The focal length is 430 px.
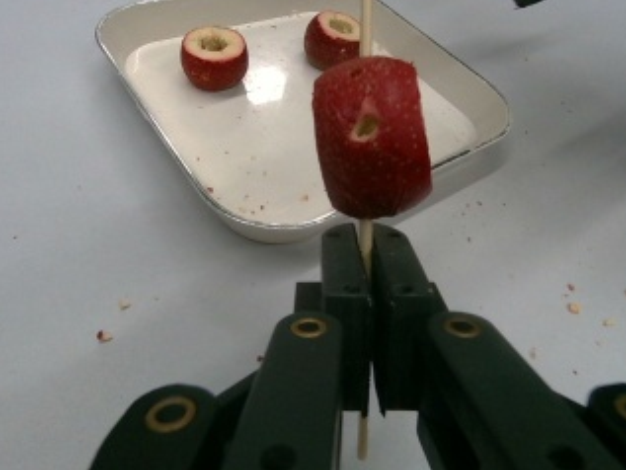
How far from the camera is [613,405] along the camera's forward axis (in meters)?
0.06

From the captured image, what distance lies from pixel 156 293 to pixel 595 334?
152 millimetres

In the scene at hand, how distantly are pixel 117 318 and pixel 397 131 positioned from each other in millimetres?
102

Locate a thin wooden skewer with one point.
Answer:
(366, 22)

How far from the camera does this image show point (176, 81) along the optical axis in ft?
0.64

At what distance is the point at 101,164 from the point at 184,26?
0.10 m

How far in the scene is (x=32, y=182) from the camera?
0.15 meters

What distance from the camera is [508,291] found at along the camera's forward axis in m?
0.16

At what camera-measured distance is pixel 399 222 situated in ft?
0.56

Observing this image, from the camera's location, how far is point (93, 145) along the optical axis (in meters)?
0.17

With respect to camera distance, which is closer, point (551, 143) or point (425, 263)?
point (425, 263)

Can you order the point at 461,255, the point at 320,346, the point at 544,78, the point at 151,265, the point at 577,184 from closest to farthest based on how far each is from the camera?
the point at 320,346 → the point at 151,265 → the point at 461,255 → the point at 577,184 → the point at 544,78

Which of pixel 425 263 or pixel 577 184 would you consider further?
pixel 577 184

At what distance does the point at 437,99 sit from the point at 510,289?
0.11 meters

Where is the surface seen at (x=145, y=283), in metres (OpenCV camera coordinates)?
(-0.054, 0.016, 0.138)

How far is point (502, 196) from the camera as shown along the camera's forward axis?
7.36 inches

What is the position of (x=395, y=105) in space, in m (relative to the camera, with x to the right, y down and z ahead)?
(0.014, -0.022, 0.074)

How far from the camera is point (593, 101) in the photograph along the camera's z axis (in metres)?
0.25
